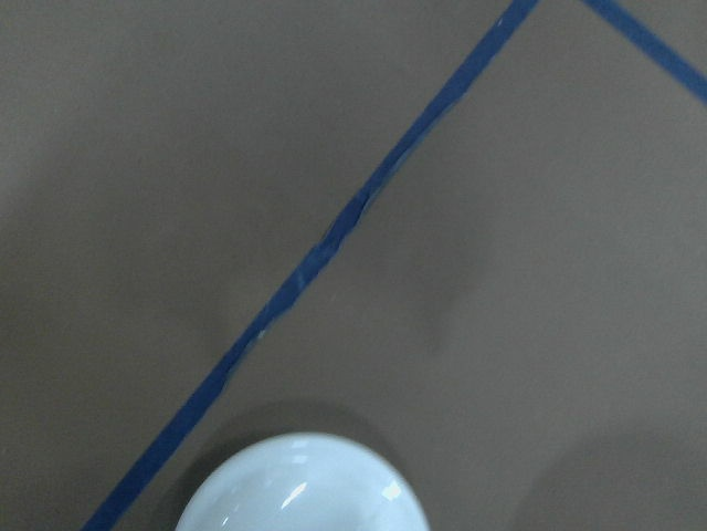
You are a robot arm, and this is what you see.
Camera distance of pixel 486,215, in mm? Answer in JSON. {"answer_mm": 227}
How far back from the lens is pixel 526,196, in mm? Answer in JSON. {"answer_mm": 228}
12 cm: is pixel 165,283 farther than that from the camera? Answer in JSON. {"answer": true}
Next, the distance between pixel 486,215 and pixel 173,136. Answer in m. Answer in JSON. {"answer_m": 0.142}
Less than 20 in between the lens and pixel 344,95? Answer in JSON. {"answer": true}
